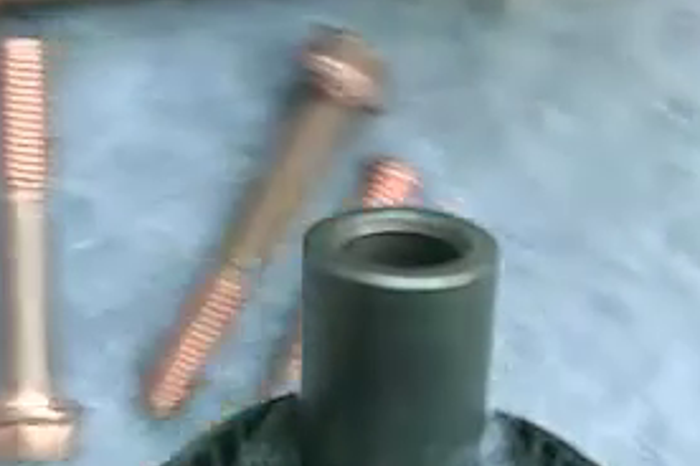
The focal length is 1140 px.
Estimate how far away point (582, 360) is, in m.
0.215
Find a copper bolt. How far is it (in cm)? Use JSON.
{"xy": [341, 89], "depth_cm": 20.1}
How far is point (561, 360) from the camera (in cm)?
21.5
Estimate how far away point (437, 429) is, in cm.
10.6
